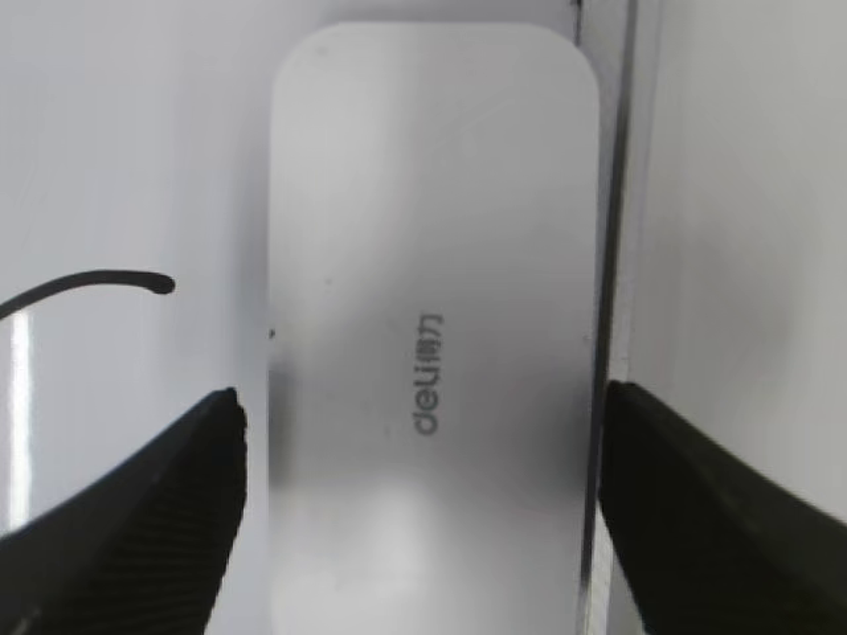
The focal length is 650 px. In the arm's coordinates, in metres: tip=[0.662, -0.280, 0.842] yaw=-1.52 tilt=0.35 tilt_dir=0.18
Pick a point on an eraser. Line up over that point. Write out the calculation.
Eraser: at (430, 265)
Going straight down, the gripper lands at: (421, 418)
Offset right in the image ≈ 0.002 m
Offset up in the image ≈ 0.030 m
Image right, in the arm's axes = (cos(yaw), sin(yaw)) = (cos(-1.52), sin(-1.52)) = (0.051, -0.999)
Image up, in the arm's axes = (-sin(yaw), cos(yaw)) = (0.999, 0.051)
Move = offset right * image right + offset up * image up = 0.002 * (0.051, -0.999) + 0.030 * (0.999, 0.051) = (0.030, 0.000) m
Goal = tip + move = (0.662, -0.280) + (0.030, 0.000) = (0.692, -0.280) m
Length of the move = sqrt(0.030^2 + 0.000^2) = 0.030 m
Lined up before moving (within 0.02 m)? 0.030 >= 0.02, so no
